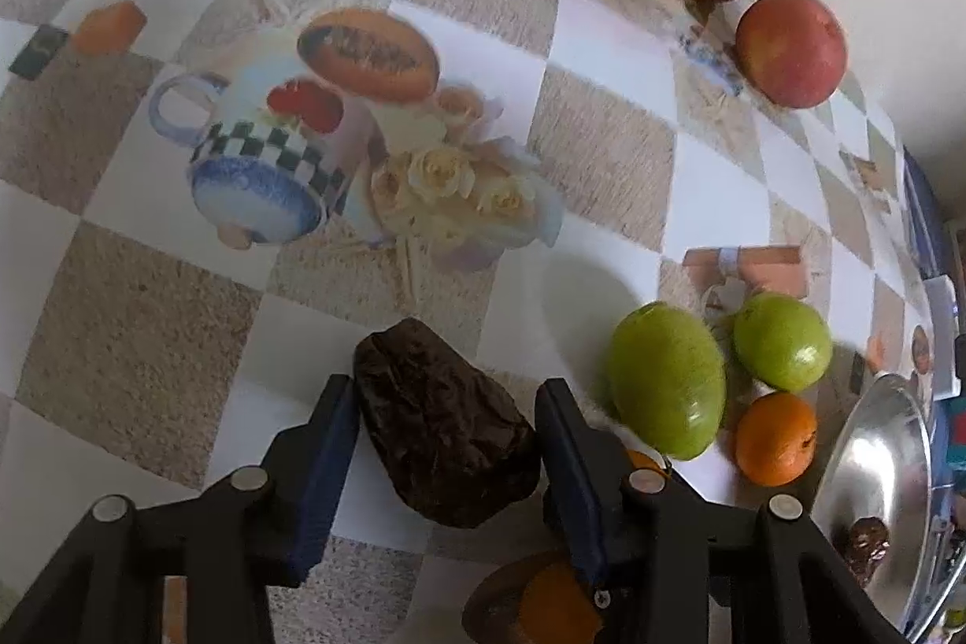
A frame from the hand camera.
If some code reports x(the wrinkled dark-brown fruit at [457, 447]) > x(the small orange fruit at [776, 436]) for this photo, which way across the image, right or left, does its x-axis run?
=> Left.
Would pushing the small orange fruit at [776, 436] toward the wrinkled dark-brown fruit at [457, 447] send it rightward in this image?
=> No.
